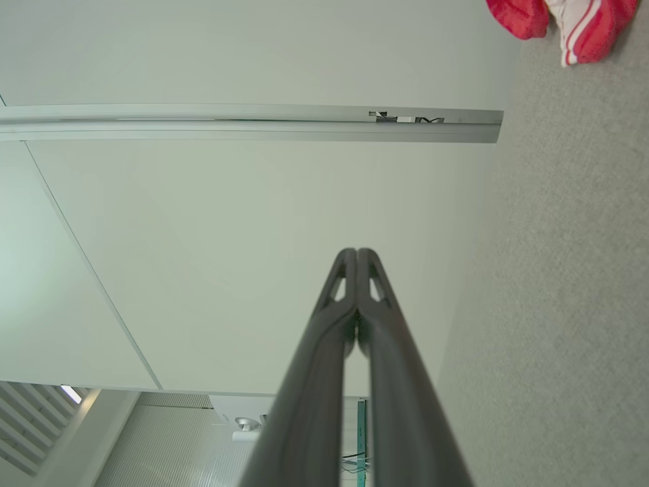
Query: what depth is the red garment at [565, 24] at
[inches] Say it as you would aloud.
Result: eight inches
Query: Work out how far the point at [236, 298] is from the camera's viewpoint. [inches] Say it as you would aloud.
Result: thirty-seven inches
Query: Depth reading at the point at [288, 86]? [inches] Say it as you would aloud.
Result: twenty-four inches
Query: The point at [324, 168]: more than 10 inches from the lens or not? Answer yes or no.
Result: yes
